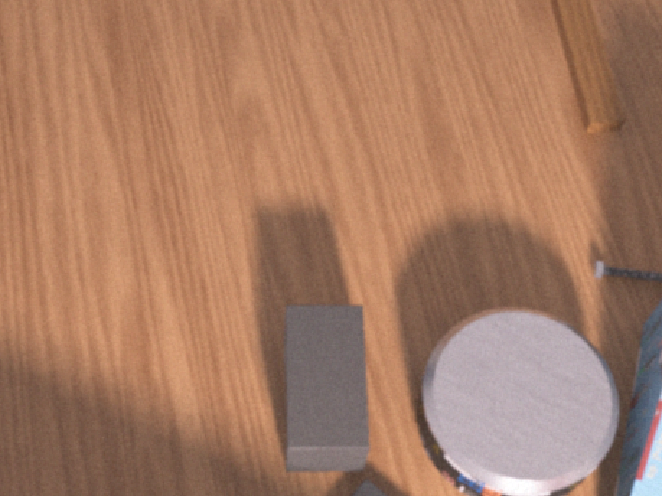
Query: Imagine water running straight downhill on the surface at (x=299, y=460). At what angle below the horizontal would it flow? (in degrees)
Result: About 90°.
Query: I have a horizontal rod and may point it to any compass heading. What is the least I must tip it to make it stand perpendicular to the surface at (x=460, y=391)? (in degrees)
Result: About 90°.
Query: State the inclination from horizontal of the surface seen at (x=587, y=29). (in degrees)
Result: About 0°.
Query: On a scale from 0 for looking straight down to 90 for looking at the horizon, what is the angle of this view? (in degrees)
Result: About 27°.
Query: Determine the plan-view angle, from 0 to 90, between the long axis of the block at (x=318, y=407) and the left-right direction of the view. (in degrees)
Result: About 88°.
